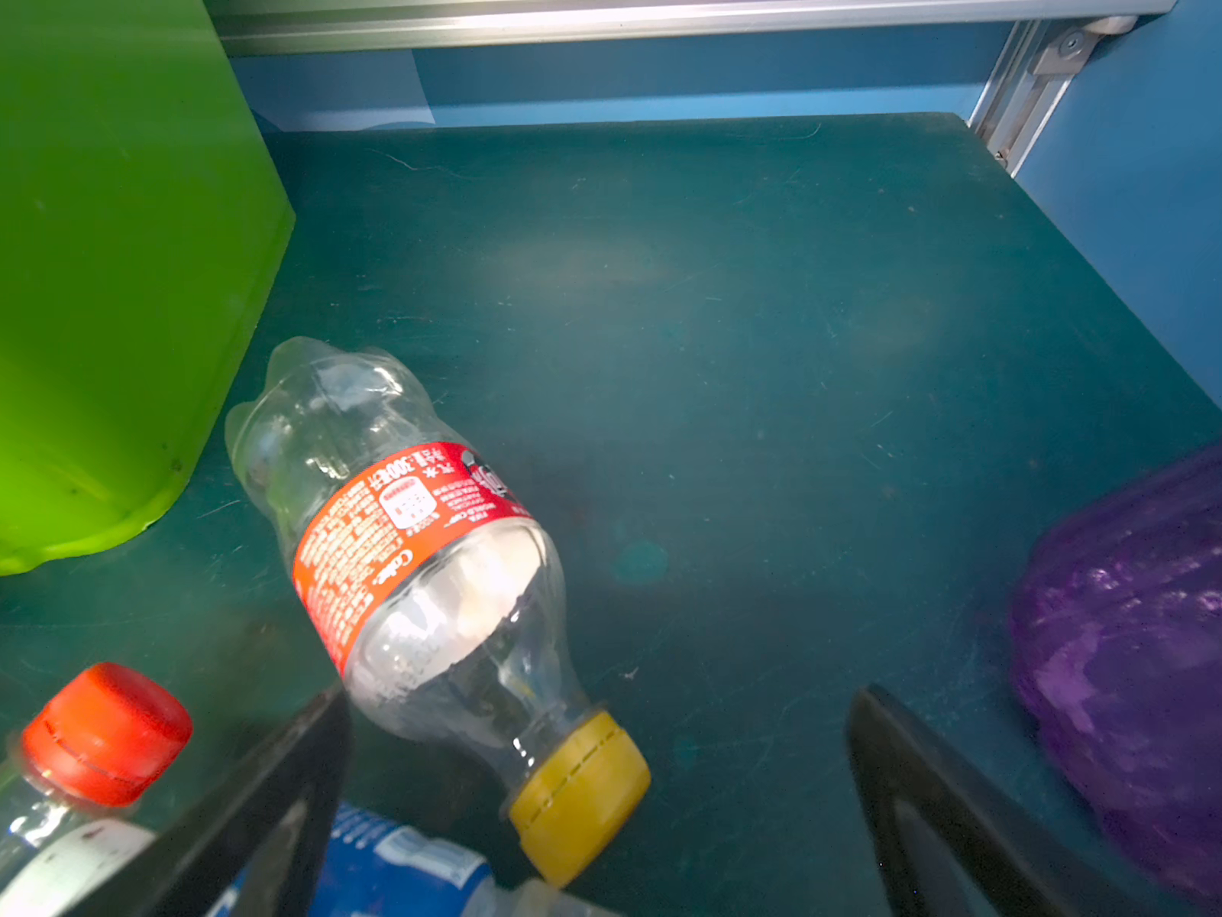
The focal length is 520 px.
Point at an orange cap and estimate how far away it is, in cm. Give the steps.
Pixel: (112, 730)
Edges: (58, 693), (154, 779)
Apparent span = sqrt((154 - 58)^2 + (779 - 693)^2) = 129 px
Real span ≈ 3.0 cm
Distance = focal length * real span / apparent span = 520 * 3.0 / 129 = 12.1 cm
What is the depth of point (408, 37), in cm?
29.6
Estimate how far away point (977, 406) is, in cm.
21.3
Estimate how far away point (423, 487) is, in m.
0.127
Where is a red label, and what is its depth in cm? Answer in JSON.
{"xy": [423, 498], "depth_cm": 12.5}
